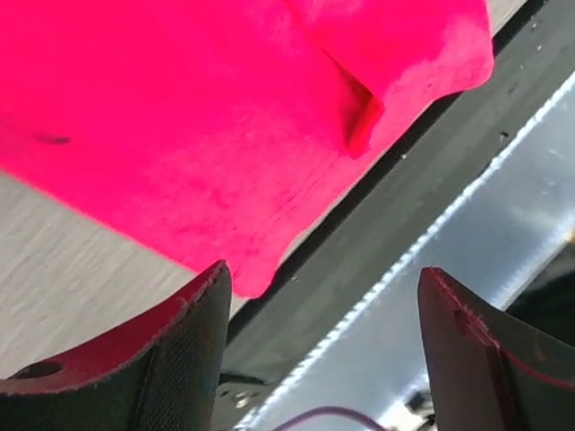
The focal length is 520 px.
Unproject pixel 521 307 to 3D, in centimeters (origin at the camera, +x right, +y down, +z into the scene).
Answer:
(43.5, 17.1, 91.5)

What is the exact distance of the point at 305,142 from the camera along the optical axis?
0.260 m

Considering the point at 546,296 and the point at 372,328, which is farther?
the point at 546,296

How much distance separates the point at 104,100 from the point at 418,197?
0.249m

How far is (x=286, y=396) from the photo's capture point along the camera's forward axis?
0.452 meters

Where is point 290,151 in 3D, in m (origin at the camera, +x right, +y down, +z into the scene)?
(0.002, -0.032, 0.258)

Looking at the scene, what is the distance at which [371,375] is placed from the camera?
570mm

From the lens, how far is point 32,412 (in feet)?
0.173

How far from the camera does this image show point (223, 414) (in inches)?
15.54

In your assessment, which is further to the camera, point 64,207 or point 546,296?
point 546,296

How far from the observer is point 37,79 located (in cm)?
16.9

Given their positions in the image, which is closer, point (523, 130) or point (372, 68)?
point (372, 68)

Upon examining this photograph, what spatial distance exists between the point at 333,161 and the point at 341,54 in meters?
0.073

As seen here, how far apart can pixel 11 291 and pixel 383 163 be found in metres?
0.211

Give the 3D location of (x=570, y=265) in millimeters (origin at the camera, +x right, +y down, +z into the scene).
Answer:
(544, 96, 938)

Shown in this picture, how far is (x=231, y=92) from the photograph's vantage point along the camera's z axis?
0.705 ft

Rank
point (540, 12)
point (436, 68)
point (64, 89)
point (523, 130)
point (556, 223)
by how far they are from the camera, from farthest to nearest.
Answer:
1. point (556, 223)
2. point (523, 130)
3. point (540, 12)
4. point (436, 68)
5. point (64, 89)

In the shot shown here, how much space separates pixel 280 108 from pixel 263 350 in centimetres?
20.4

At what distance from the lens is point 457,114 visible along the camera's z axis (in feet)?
1.107

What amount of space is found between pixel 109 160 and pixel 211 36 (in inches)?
2.40

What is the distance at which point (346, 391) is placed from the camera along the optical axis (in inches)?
21.60

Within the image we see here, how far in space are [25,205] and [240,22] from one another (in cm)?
10.3

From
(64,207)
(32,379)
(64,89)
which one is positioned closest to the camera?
(32,379)
